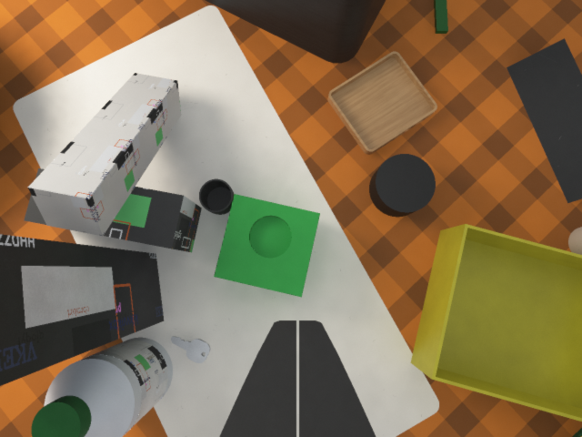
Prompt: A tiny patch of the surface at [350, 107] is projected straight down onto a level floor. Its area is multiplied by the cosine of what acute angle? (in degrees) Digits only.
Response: 0

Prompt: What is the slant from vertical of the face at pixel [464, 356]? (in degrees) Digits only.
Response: 90

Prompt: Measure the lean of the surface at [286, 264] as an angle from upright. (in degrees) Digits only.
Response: 90

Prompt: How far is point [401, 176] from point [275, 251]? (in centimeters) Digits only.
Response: 13.5

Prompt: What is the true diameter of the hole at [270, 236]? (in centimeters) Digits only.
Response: 3.7

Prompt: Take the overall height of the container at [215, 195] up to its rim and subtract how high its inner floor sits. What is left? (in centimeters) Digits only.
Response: 2.4

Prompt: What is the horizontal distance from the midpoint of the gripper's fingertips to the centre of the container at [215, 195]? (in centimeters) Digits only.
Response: 11.3

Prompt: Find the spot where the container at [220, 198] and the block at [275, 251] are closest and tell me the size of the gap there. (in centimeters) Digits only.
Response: 0.5

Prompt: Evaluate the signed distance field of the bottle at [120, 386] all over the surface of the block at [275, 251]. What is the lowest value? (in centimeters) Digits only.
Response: 8.6

